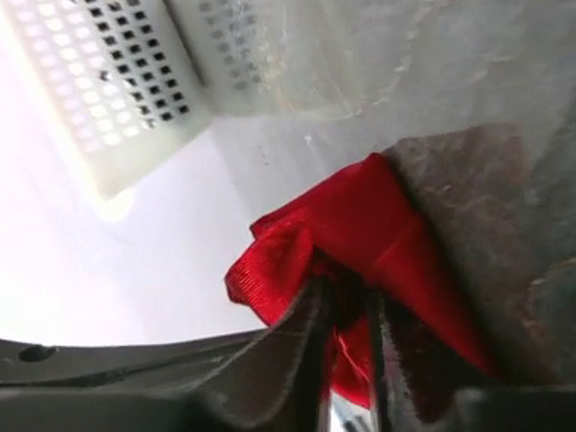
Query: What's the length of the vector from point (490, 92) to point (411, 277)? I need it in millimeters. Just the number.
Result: 50
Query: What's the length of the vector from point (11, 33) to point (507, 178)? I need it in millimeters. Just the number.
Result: 404
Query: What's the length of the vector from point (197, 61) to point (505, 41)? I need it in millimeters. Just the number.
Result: 390
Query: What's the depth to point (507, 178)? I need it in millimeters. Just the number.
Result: 79
